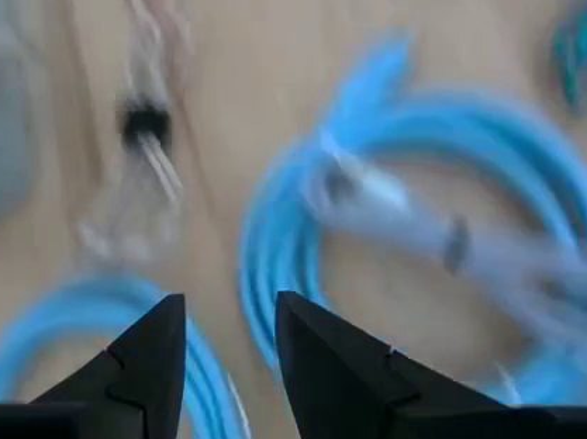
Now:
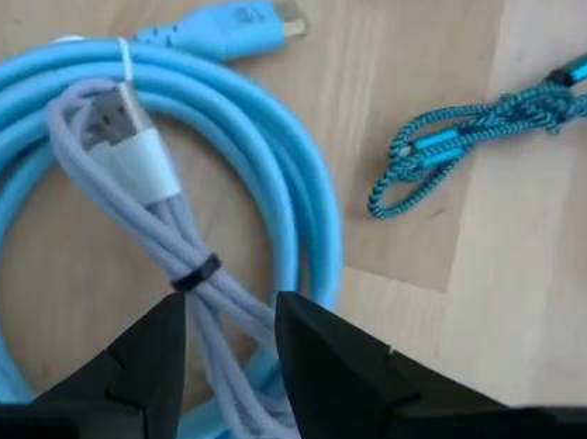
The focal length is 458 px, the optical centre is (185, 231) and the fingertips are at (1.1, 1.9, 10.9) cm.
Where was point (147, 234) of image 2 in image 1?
[404, 236]
